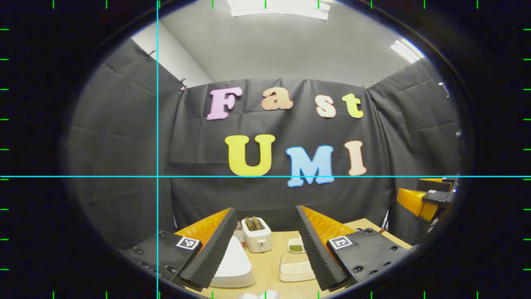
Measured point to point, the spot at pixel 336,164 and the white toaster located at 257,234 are 0.760 meters apart.
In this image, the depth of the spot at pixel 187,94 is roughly 1.048 meters.
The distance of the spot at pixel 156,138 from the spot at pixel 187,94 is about 0.612 meters.
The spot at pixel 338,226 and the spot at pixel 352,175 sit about 0.958 meters from each other.
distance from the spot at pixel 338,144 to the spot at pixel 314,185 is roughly 0.398 meters
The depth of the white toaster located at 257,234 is 0.541 meters.
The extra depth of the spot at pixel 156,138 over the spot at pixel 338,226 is 0.693 meters.
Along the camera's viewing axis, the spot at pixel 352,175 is 0.826 meters out.
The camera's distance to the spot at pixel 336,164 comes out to 0.888 meters.
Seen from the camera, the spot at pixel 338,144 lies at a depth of 0.926 meters.
